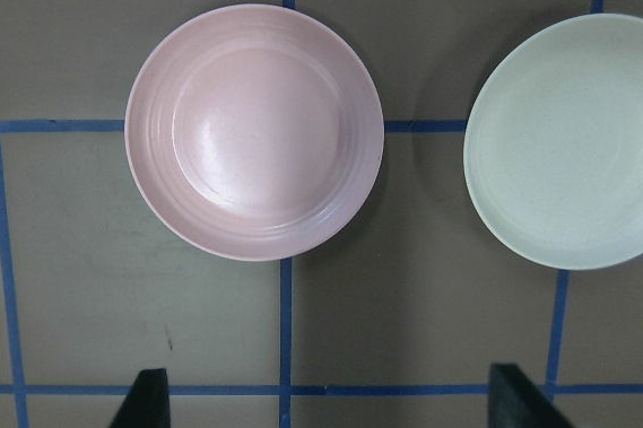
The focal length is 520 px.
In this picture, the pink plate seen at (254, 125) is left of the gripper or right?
Should be left.
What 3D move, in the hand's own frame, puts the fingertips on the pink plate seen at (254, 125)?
Go 1.5 inches left, 3.1 inches up and 11.0 inches forward.
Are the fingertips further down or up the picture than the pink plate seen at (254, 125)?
In the picture, the fingertips appear further down.
